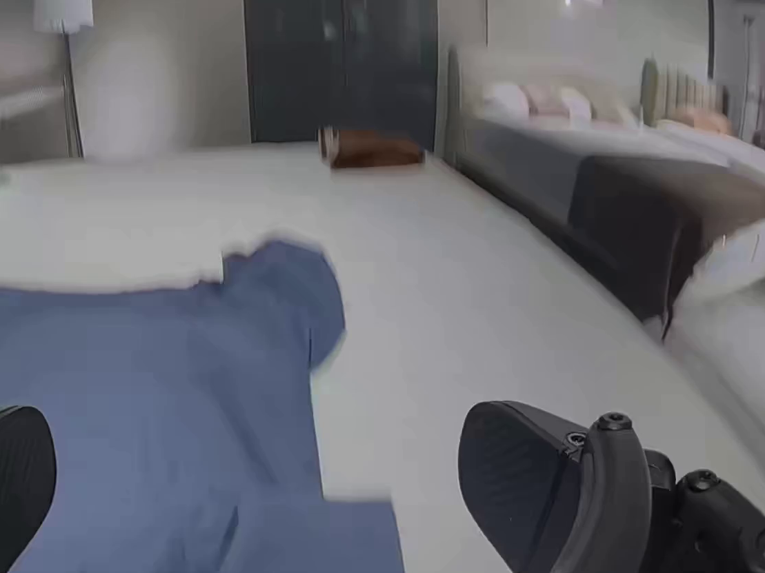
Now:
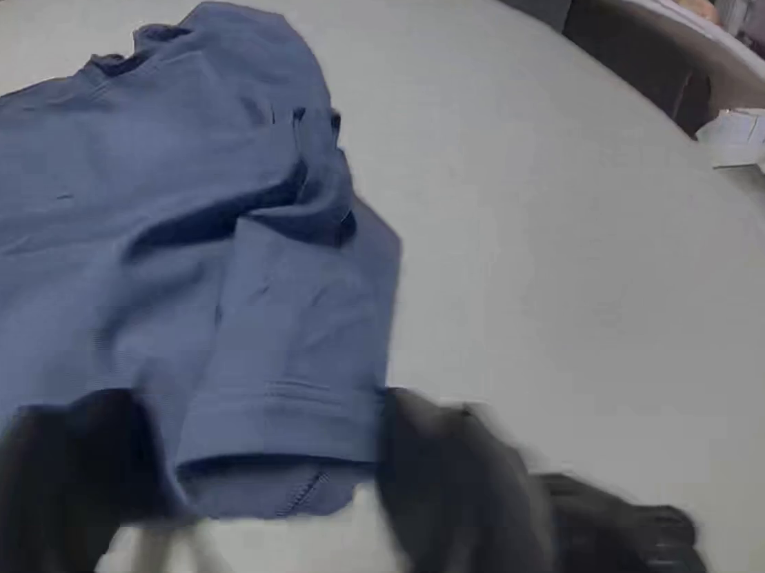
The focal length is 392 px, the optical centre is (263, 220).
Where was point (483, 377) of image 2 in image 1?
[400, 466]
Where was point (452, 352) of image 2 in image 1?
[388, 454]
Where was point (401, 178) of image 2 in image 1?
[379, 371]
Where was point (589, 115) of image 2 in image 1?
[528, 314]
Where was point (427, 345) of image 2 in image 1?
[376, 451]
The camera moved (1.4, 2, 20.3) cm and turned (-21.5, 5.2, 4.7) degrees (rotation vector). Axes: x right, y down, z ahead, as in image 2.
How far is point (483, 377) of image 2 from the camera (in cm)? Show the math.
Same point in image 1: (400, 466)
Lens distortion: too large to triangulate
Estimated depth ~ 12.3 cm
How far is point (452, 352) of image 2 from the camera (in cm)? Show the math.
Same point in image 1: (388, 454)
Lens distortion: too large to triangulate
Estimated depth ~ 13.3 cm
